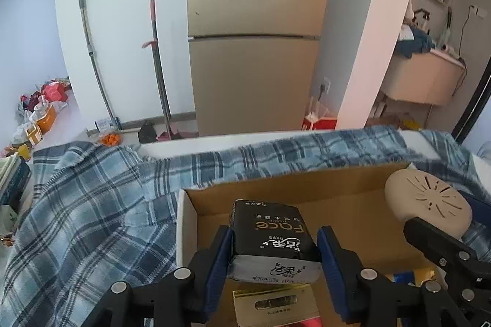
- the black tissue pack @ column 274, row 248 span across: 42 millimeters
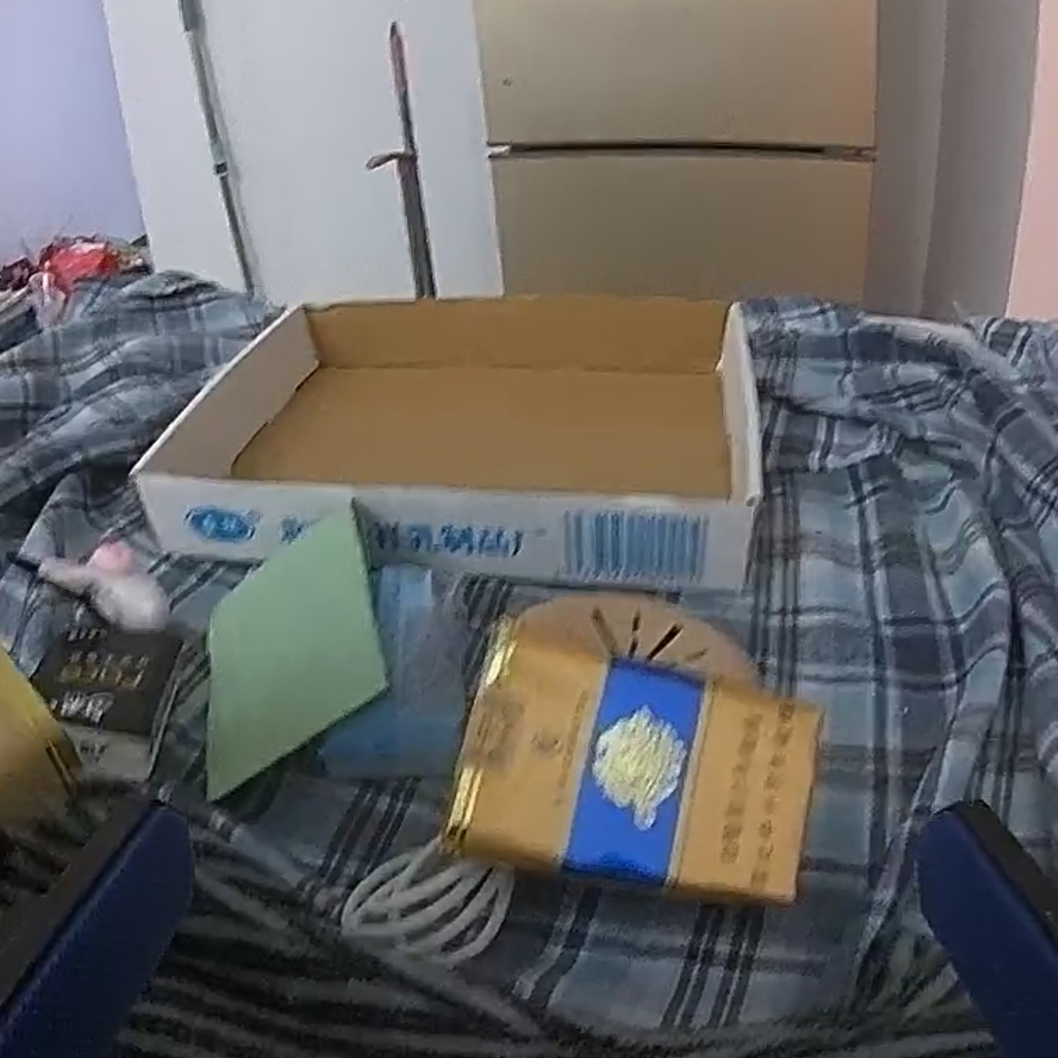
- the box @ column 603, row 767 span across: 52 millimeters
